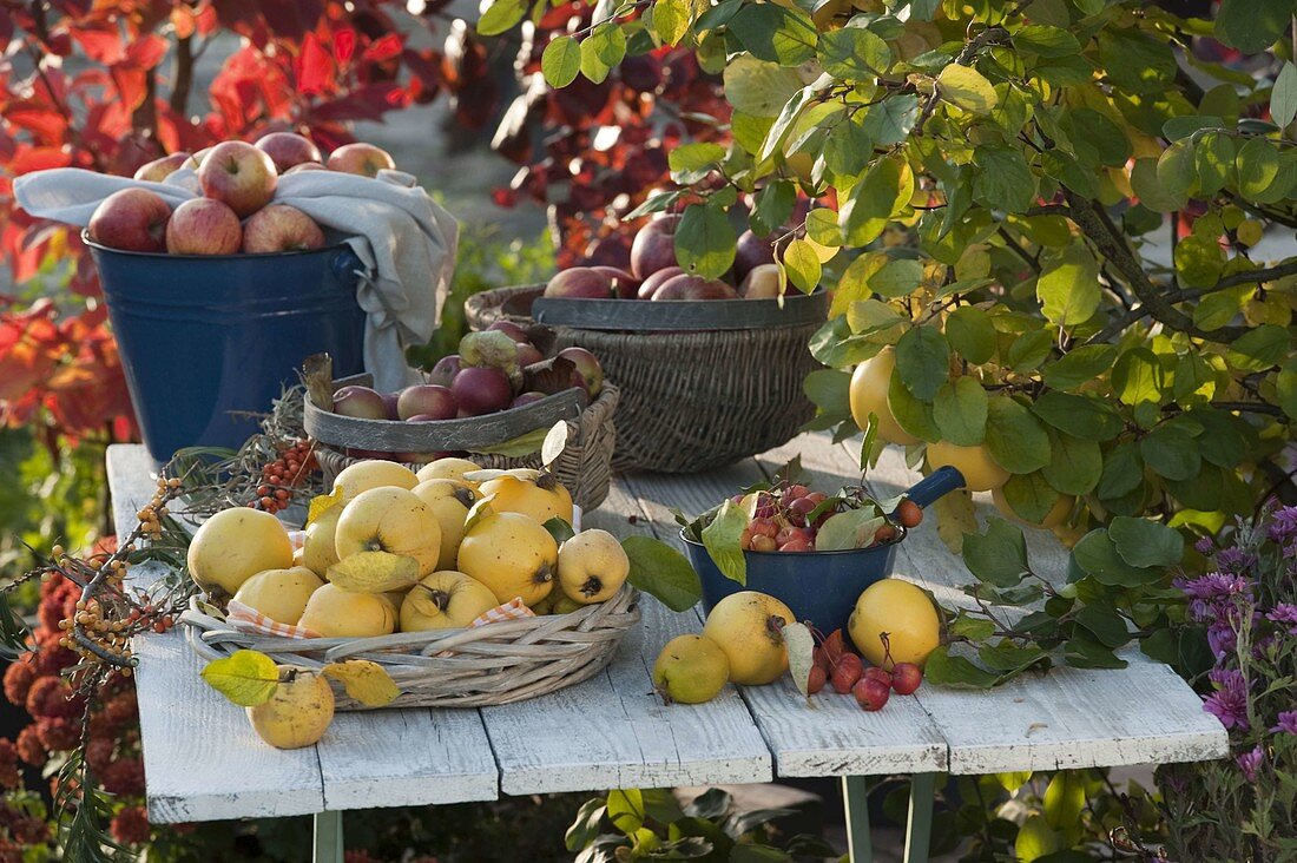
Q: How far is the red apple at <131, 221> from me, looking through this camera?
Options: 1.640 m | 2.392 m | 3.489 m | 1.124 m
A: 2.392 m
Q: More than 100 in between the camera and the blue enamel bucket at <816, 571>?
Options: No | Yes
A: No
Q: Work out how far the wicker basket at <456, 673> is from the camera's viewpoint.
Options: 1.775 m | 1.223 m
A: 1.775 m
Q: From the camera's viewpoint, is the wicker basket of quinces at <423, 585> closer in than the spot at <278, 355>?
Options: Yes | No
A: Yes
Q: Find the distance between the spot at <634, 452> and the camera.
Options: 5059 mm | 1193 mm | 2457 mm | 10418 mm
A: 2457 mm
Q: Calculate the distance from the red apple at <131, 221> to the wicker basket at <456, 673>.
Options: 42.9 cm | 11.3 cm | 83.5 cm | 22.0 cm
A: 83.5 cm
